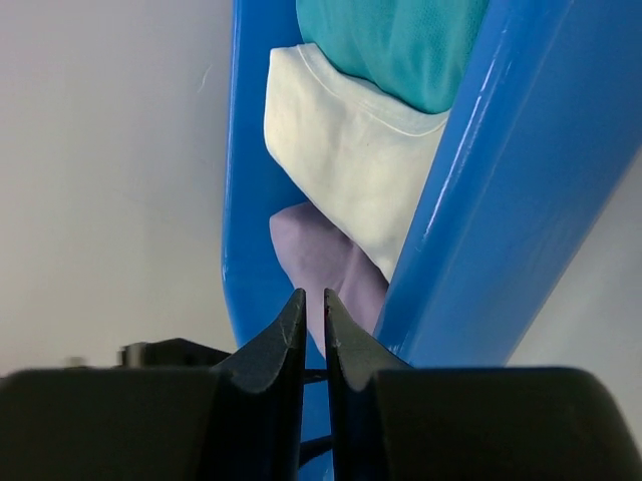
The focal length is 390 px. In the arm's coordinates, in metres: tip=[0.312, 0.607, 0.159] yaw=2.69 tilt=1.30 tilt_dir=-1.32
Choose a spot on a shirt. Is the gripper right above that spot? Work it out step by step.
Shirt: pixel (321, 256)
Spot straight below the gripper: (545, 277)
Offset right in the picture ≈ -0.169 m
Offset up in the picture ≈ 0.002 m
Picture right, in the arm's axes = (cos(yaw), sin(yaw)) = (cos(2.69), sin(2.69)) = (-0.900, 0.436)
Picture up, in the arm's axes = (-sin(yaw), cos(yaw)) = (-0.436, -0.900)
Move = offset right × picture right + offset up × picture up = -0.169 × (-0.900, 0.436) + 0.002 × (-0.436, -0.900) = (0.151, -0.075) m
New position = tip + move = (0.312, 0.607) + (0.151, -0.075) = (0.463, 0.532) m
Distance to move = √(0.151² + (-0.075)²) = 0.169 m
Lined up (within 0.02 m)? 0.169 ≥ 0.02, so no
